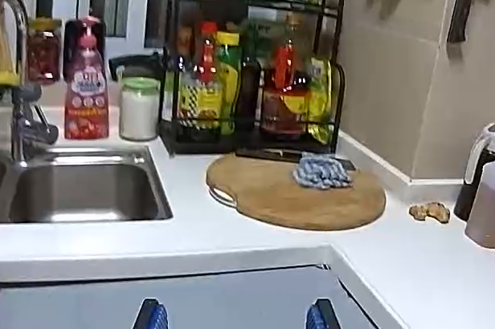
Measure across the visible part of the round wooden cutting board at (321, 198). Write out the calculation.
Actual span ~ 33.2 cm
Endpoints: (208, 186), (385, 205)
Span in pixels = sqrt((385 - 208)**2 + (205 - 186)**2) = 178 px
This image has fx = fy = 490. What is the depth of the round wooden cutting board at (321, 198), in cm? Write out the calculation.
Distance = focal length * actual span / span in pixels = 490 * 33.2 / 178 = 91.4 cm
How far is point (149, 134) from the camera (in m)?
1.14
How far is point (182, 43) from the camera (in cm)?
107.3
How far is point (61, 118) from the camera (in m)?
1.11
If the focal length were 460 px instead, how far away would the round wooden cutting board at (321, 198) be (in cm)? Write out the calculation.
Distance = focal length * actual span / span in pixels = 460 * 33.2 / 178 = 85.8 cm
